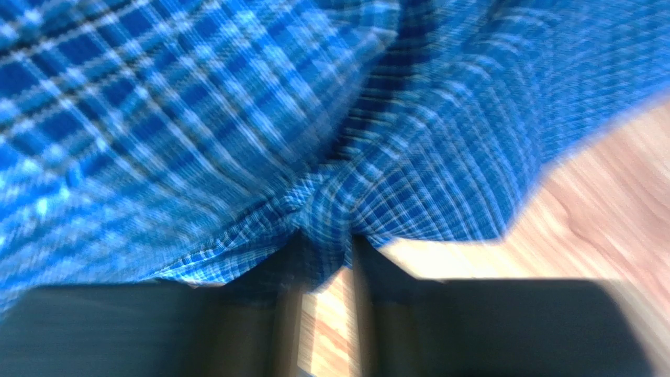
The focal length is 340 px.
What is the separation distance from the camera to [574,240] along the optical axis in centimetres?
16.7

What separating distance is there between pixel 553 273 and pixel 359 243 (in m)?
0.133

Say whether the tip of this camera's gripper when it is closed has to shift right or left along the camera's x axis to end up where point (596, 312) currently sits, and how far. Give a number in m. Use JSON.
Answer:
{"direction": "right", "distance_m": 0.026}

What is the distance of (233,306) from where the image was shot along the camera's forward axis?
1.73 inches

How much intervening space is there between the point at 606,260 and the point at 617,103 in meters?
0.085

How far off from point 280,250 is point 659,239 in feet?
0.579

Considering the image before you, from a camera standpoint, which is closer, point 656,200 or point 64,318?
point 64,318

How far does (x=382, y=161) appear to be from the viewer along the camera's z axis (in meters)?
0.121

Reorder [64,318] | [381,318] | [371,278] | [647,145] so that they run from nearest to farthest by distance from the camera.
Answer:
1. [64,318]
2. [381,318]
3. [371,278]
4. [647,145]

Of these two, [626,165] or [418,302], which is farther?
[626,165]

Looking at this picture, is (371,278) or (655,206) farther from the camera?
(655,206)

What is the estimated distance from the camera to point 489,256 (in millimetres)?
186

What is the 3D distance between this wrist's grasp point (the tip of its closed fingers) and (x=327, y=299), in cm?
11.4

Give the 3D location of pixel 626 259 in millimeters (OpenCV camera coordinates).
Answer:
(146, 36, 165)

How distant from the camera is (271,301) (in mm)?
67

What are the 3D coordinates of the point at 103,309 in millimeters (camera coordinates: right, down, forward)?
(-22, 12, 33)

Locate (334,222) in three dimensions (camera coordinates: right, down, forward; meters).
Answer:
(0.001, 0.013, 0.121)

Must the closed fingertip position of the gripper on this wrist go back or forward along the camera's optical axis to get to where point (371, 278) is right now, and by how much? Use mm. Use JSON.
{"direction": "back", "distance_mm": 66}

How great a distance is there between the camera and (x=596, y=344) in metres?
0.030

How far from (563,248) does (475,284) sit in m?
0.174

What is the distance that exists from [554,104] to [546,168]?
3.3cm

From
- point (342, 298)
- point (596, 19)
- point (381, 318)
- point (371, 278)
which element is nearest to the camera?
point (381, 318)

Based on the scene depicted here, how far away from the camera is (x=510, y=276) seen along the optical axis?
0.622 feet

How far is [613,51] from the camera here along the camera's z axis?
119 millimetres

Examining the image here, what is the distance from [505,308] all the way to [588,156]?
14.9 cm

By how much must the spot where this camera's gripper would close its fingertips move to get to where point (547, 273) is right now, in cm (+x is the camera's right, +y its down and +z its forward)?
(11.8, 2.9, 3.2)

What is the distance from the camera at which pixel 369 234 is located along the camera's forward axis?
0.426 feet
